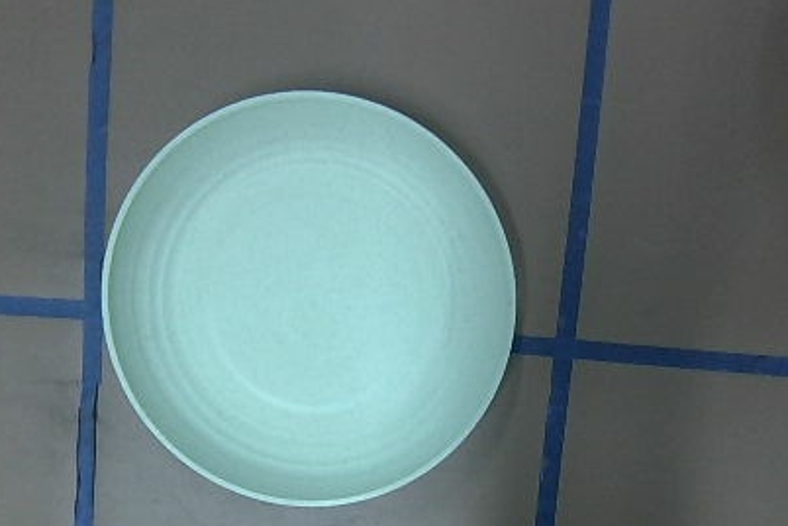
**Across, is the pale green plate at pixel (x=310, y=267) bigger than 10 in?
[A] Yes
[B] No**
[B]

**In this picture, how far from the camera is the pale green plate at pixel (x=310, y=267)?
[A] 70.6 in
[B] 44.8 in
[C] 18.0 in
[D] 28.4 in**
[C]

